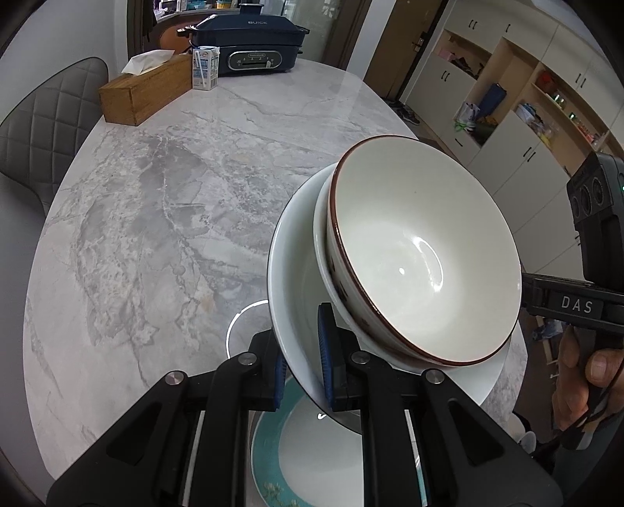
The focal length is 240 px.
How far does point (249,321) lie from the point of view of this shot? 228 mm.
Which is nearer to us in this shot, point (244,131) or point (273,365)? Point (273,365).
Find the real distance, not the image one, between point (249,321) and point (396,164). 191 mm.
